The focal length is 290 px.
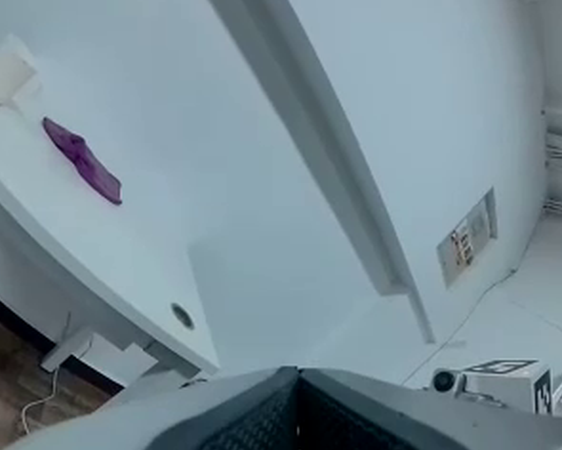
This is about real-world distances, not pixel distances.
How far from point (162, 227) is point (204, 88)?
1.512 feet

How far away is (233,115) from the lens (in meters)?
0.916

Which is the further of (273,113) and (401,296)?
(401,296)

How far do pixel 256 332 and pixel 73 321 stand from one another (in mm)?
743

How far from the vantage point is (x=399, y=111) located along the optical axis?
3.258 feet

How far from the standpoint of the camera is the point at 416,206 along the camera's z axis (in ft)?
3.887

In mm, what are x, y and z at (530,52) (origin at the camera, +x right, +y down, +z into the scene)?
(1461, -1032, 1214)

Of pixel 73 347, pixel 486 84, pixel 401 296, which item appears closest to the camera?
pixel 73 347

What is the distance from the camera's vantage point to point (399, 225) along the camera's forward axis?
1.174 m

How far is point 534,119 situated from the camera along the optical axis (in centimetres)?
140.9

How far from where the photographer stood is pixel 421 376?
5.300 feet

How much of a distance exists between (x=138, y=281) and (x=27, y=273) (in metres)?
0.667

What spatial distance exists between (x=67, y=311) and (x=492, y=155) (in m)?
2.068

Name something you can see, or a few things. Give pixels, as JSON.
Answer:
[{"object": "cup", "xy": [2, 75]}]

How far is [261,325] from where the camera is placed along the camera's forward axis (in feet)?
4.079

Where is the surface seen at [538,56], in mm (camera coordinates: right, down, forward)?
(1572, -1054, 1251)

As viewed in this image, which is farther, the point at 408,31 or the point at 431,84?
the point at 431,84

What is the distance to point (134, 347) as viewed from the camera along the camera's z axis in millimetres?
1033
